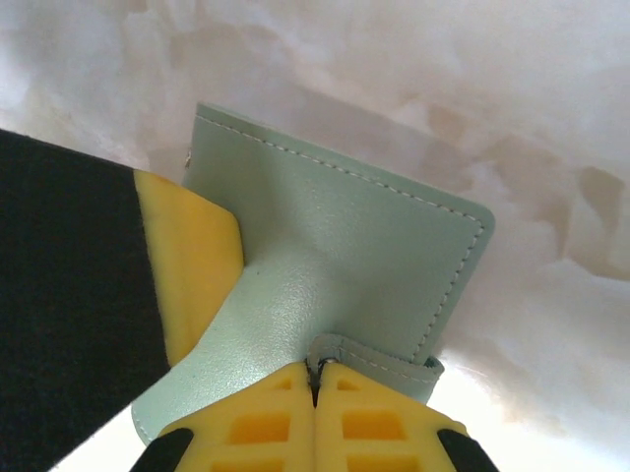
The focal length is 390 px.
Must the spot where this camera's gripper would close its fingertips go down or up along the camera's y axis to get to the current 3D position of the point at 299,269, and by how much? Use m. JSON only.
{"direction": "up", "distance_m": 0.028}

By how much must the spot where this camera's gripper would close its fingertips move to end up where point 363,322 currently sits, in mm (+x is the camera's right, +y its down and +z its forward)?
(12, -14, 6)

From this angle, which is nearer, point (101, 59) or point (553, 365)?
point (553, 365)

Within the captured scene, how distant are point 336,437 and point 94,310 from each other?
0.044 meters

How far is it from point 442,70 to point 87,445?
0.655ft

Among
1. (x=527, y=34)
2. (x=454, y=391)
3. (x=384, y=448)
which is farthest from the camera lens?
(x=454, y=391)

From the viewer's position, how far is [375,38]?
9.2 cm

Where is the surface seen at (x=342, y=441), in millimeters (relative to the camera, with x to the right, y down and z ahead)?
(4, 32, 60)

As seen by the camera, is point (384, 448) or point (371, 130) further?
point (371, 130)

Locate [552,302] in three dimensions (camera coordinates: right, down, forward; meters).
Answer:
(0.058, 0.015, 0.093)

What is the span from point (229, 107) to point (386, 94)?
44 millimetres

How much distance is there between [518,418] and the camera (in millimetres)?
103

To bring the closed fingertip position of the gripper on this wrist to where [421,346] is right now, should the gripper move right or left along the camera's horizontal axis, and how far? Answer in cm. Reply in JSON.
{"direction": "right", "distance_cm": 2.6}

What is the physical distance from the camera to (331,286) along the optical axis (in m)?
0.100

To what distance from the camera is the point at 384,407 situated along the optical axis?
70 mm

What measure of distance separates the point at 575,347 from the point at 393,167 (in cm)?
6.3

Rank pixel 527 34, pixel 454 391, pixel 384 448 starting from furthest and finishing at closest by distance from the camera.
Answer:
pixel 454 391, pixel 527 34, pixel 384 448

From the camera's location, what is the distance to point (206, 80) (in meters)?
0.109

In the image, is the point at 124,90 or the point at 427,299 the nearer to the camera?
the point at 427,299

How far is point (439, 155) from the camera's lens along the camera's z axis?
0.308 feet

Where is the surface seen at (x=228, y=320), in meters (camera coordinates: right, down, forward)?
(-0.025, 0.023, 0.111)

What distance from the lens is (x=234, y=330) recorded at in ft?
0.365

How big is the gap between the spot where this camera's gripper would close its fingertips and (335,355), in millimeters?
9

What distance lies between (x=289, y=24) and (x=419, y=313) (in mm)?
80

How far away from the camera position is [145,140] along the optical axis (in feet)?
0.396

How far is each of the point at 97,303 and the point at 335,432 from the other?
0.143 feet

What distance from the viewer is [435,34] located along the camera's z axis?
0.288 ft
